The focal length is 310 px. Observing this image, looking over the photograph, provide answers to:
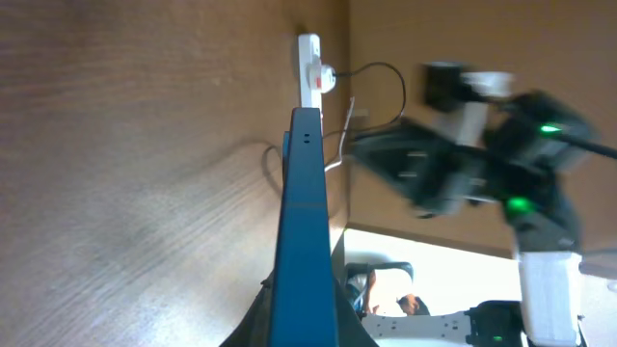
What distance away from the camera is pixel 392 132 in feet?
0.954

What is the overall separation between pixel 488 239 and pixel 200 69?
98.3cm

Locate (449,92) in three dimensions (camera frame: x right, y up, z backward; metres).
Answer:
(0.128, 0.075, -0.284)

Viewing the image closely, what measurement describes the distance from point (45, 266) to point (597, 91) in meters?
1.063

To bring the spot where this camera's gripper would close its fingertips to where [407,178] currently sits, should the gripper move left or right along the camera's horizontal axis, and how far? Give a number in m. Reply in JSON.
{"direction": "right", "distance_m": 0.091}

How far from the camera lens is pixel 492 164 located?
31.2 cm

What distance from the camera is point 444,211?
0.938ft

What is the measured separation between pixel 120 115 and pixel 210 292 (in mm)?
246

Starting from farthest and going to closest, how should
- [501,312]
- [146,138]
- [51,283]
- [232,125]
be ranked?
[501,312] > [232,125] > [146,138] > [51,283]

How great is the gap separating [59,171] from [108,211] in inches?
2.04

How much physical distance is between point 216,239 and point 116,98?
20.9 centimetres

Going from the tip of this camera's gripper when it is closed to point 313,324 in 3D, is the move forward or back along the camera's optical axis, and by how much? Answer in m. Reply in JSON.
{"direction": "back", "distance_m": 0.025}

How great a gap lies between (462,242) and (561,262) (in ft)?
2.366

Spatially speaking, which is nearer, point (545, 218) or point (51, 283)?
point (51, 283)

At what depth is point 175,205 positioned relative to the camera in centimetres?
33.2

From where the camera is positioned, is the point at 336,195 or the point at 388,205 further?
the point at 388,205

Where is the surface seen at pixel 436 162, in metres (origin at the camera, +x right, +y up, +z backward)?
(0.114, 0.011, -0.281)

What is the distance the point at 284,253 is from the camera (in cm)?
8.3

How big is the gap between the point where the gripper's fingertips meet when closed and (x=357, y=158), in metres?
0.195

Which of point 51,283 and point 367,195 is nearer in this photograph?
point 51,283

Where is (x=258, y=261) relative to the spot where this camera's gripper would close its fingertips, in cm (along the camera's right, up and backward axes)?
(-8.2, -11.0, -41.9)

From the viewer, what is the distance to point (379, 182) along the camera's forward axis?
3.477 feet

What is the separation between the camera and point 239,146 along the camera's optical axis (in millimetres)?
434

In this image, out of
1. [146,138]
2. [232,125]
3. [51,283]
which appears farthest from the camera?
[232,125]

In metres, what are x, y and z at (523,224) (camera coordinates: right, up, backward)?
(0.223, -0.052, -0.324)

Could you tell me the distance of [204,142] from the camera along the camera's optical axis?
1.205 feet

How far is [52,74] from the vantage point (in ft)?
0.703
